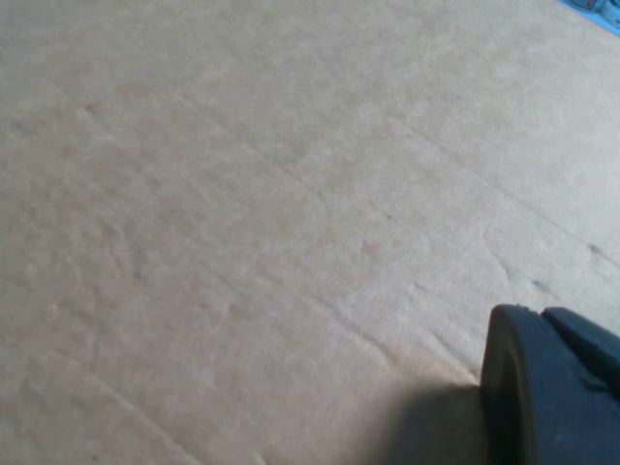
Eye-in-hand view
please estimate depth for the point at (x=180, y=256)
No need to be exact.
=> 6 in
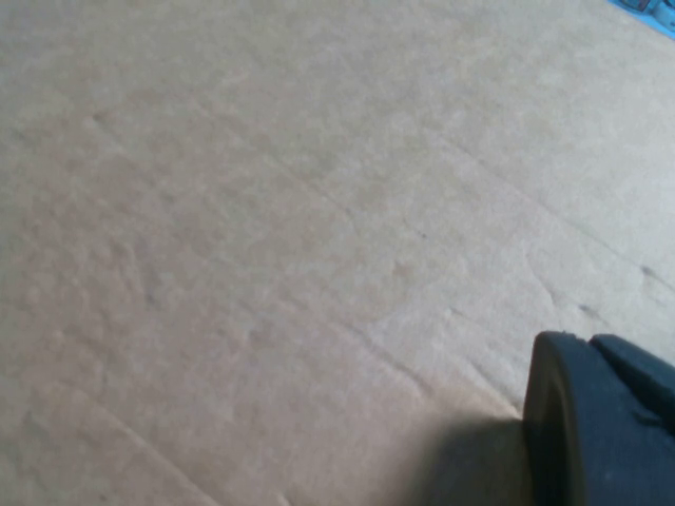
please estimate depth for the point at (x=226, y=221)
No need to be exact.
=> 6 in
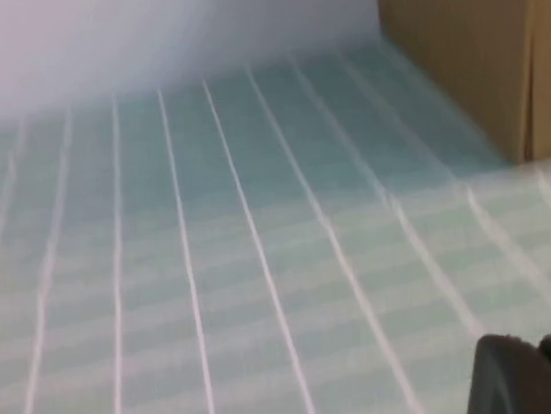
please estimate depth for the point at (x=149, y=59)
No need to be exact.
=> 26 in
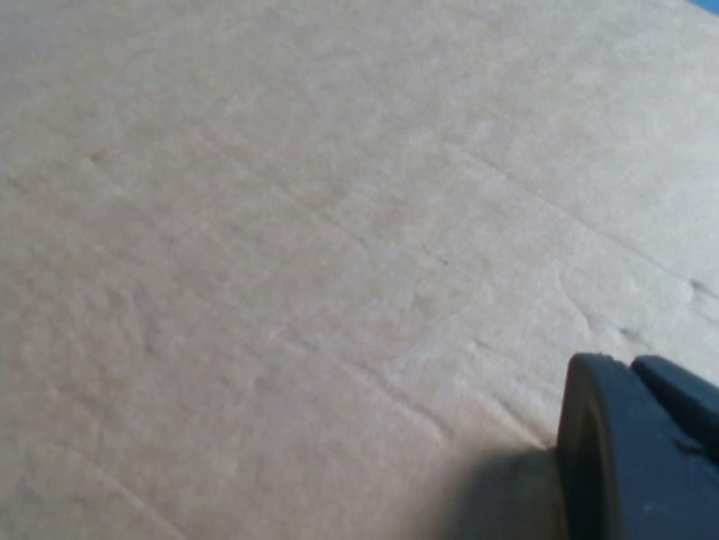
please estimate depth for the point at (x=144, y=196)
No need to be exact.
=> 7 in
